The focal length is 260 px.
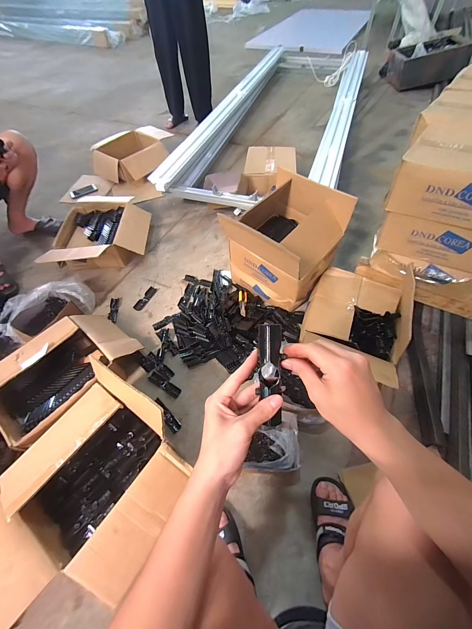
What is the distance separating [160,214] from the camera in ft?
4.700

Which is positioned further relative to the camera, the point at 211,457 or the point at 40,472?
the point at 40,472

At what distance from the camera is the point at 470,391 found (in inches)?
32.34

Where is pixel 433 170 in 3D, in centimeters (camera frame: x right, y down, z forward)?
(46.9, -34.2, 62.9)

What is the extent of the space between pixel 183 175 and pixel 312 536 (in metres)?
1.555

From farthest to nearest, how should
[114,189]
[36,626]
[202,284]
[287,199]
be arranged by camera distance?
[114,189] → [202,284] → [287,199] → [36,626]

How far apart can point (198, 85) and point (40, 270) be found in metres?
1.641

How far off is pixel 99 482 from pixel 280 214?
1.069 metres

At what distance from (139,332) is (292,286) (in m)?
0.595

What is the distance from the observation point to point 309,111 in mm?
2111

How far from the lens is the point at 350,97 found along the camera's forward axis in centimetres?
172.1

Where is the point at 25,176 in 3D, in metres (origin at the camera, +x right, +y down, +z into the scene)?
(-0.965, -0.633, 1.214)

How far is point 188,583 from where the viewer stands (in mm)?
272

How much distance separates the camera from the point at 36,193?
1.656m

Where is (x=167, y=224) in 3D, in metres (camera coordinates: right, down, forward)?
(-0.363, -0.480, 1.408)

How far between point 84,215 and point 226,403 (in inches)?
53.13

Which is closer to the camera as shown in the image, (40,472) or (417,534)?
(417,534)

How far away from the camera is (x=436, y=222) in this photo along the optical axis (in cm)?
70.9

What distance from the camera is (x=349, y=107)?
1648 mm

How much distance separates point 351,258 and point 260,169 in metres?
0.682

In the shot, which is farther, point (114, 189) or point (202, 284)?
point (114, 189)

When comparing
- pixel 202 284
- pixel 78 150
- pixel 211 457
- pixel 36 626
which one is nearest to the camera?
pixel 211 457

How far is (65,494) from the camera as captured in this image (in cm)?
70.3
